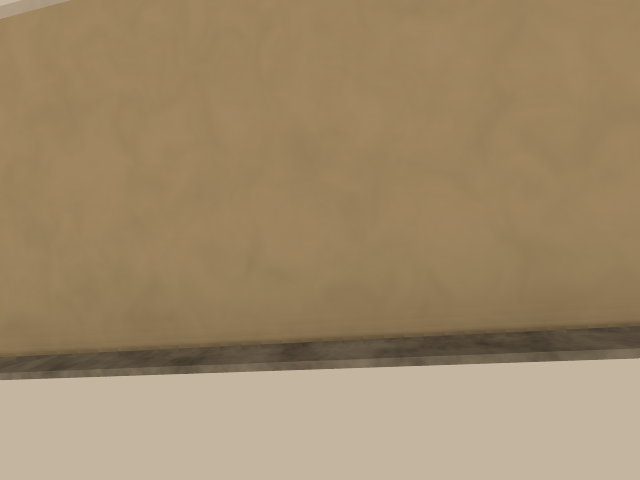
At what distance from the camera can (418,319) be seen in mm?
1847

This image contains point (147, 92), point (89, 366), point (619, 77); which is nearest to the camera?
point (619, 77)

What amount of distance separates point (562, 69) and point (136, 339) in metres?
3.355

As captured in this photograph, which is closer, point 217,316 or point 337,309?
point 337,309

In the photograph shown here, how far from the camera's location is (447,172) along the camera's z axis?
1.801 metres

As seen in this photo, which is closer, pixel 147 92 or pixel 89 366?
pixel 89 366

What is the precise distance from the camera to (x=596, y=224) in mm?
1684

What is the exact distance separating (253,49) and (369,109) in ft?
3.001

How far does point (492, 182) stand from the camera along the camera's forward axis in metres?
1.764

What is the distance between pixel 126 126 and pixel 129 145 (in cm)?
14.3

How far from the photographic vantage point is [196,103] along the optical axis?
204.4 centimetres

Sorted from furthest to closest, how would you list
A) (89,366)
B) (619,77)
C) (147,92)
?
(147,92) → (89,366) → (619,77)

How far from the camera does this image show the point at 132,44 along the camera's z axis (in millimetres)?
2109

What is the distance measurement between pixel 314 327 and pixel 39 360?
211.8 centimetres

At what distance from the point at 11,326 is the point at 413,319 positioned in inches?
124.15

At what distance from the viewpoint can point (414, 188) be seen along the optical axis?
6.015 feet

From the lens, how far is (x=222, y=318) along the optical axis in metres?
2.049

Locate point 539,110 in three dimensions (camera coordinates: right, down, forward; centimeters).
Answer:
(131.7, -77.7, 171.7)

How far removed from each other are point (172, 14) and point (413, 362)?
2.822 metres

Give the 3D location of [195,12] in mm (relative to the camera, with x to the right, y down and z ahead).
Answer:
(-884, -1615, 2030)

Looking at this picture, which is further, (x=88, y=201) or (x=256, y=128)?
(x=88, y=201)

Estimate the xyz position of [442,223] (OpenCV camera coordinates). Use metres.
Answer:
(0.776, -0.105, 1.812)

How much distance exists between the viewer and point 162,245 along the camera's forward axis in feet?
6.913
